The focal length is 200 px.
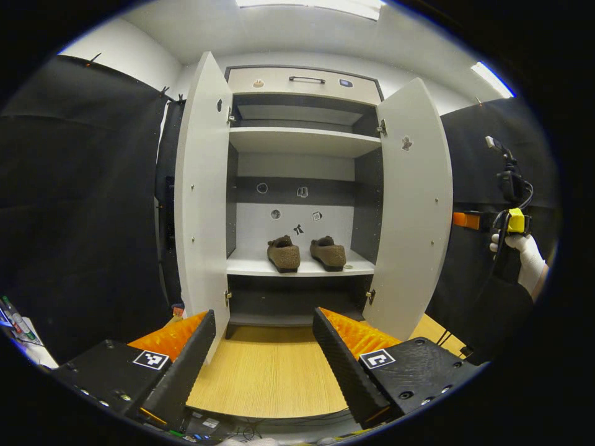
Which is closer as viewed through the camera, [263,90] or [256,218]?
[263,90]

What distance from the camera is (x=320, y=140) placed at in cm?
59.8

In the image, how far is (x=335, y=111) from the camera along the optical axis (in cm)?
63.8

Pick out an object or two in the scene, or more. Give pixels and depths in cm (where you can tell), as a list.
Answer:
- white shoe cabinet [302,141]: 60.9 cm
- wooden floor [265,378]
- handle [307,79]: 49.6 cm

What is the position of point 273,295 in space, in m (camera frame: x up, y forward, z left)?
(-0.318, 0.712, 0.084)

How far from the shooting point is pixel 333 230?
0.831 meters

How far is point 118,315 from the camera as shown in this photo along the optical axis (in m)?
0.571

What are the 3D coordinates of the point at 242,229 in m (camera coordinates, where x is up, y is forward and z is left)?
(-0.030, 0.773, 0.222)

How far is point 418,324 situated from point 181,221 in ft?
1.790

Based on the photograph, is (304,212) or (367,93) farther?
(304,212)

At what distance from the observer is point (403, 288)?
0.436 m

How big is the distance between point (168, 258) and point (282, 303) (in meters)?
0.847

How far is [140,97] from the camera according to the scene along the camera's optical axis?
60.4 cm

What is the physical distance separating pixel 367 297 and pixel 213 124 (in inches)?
28.47

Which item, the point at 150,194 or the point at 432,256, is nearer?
the point at 432,256

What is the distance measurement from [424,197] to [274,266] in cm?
47.9

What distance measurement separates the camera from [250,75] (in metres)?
0.470

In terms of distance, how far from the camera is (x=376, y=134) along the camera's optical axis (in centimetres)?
58.2
